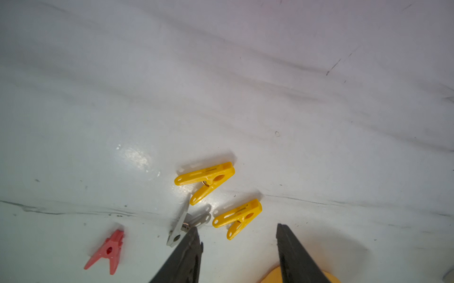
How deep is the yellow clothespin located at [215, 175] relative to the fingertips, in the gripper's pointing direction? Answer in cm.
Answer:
~6.1cm
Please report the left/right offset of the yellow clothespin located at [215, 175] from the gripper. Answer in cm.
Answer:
1.7cm left
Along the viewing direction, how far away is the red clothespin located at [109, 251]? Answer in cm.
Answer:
~17.2cm
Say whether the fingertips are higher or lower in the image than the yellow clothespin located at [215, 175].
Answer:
lower
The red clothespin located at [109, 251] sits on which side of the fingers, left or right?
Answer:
left
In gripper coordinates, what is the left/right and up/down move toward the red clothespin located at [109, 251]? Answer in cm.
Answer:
13.3cm left and 8.9cm down
